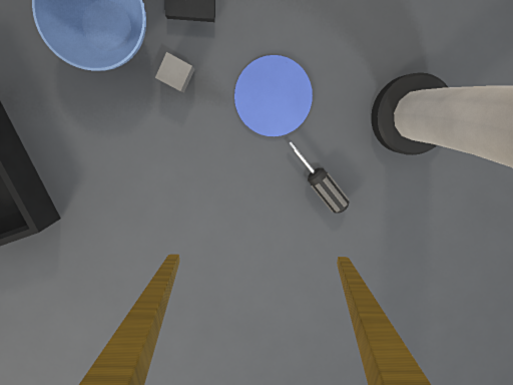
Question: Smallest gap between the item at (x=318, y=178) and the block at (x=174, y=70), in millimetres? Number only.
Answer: 126

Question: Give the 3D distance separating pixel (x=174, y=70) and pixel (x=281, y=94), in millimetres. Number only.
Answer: 115

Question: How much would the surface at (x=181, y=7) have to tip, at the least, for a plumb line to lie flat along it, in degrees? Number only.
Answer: 90

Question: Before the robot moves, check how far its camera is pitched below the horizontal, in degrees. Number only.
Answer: 76

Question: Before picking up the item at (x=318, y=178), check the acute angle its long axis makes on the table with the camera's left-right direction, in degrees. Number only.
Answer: 50

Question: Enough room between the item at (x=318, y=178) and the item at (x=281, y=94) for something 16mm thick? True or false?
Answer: false

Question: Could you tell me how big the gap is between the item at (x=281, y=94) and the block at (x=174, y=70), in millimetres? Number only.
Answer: 47

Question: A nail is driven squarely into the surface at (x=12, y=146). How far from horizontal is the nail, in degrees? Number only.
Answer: 0

